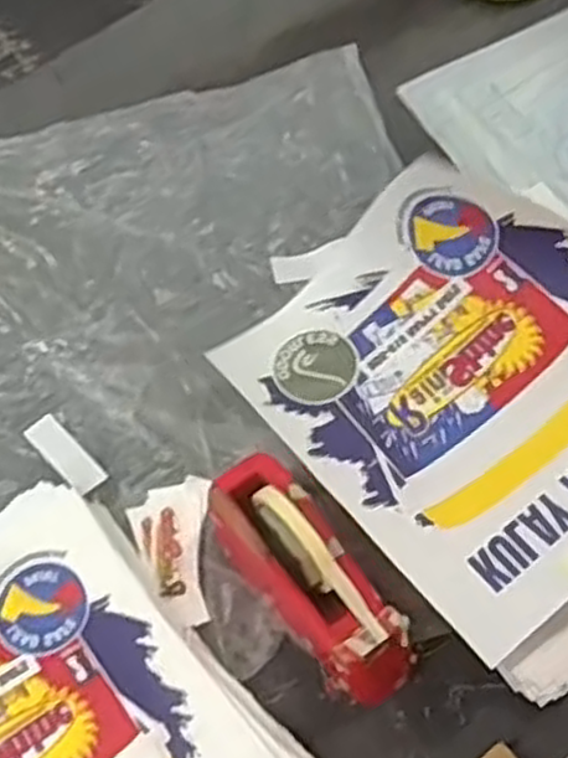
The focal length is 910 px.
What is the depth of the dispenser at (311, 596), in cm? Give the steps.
Edge pixels: (224, 473), (395, 692)
Actual span ≈ 22.0 cm
Apparent span = √((395 − 224)² + (692 − 473)²) = 278 px
Depth = focal length × actual span / apparent span = 910 × 22.0 / 278 = 72.0 cm
